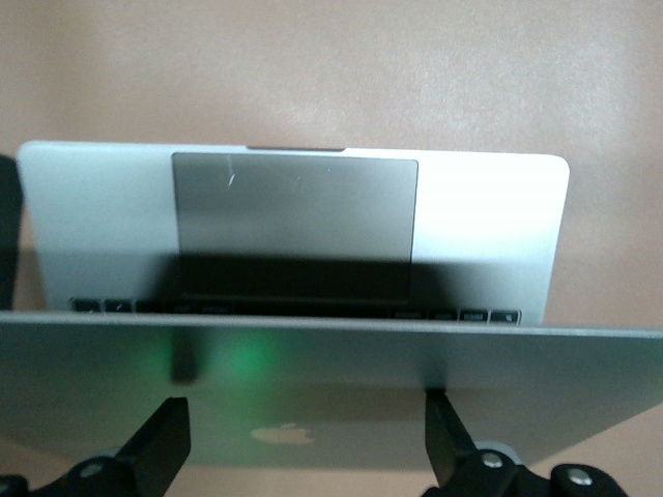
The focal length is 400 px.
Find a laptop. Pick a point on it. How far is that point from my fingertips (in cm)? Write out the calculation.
Where the fingertips would meet: pixel (309, 404), depth ≈ 16.4 cm
Laptop: pixel (150, 228), depth ≈ 23.3 cm
Forward = object depth − fingertip depth = 23.3 − 16.4 = 6.9 cm
Right of the fingertips ≈ -9.7 cm
Down from the fingertips ≈ -7.7 cm
Total distance = √(forward² + right² + down²) = √(6.9² + (-9.7)² + (-7.7)²) = 14.2 cm
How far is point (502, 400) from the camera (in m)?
0.159
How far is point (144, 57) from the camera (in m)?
0.213
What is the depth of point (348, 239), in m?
0.235
